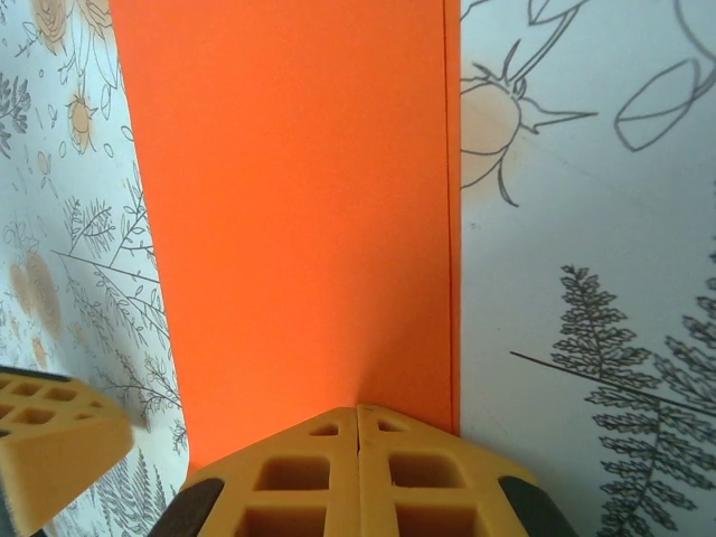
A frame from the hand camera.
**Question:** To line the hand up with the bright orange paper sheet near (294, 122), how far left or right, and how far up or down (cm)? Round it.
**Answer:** 1cm left / 6cm up

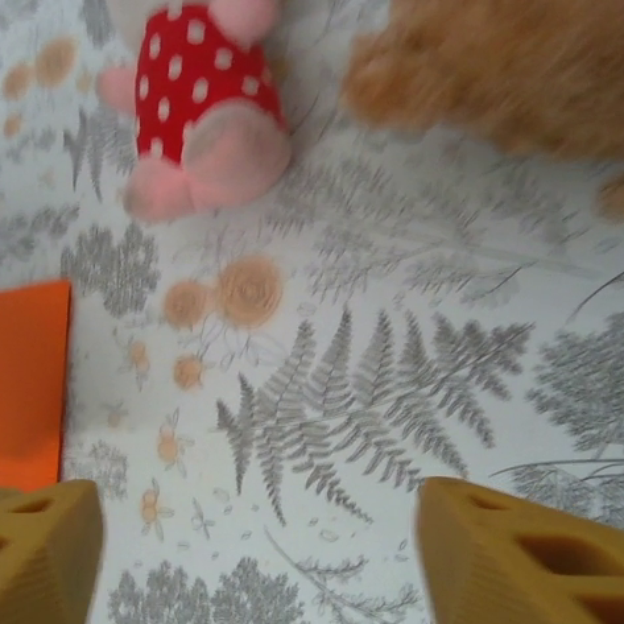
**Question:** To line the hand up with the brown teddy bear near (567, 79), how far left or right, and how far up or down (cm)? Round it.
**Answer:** 10cm right / 7cm up

